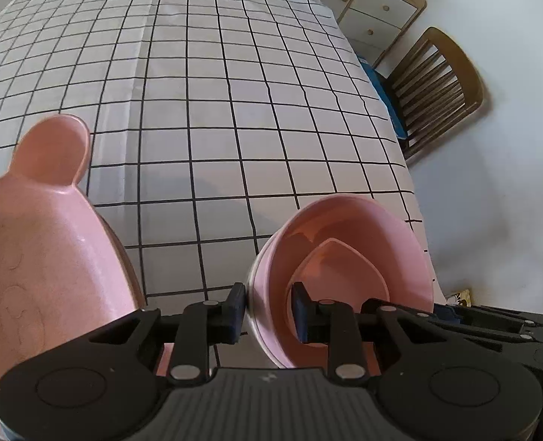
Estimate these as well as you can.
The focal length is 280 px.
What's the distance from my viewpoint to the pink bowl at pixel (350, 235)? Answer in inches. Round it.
7 in.
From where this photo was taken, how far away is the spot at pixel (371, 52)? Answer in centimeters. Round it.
102 cm.
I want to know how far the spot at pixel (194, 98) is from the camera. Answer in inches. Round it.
11 in.
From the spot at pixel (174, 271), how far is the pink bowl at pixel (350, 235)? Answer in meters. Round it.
0.13 m.
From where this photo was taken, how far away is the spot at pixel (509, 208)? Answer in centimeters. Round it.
66 cm.
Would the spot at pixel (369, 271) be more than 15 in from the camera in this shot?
No.
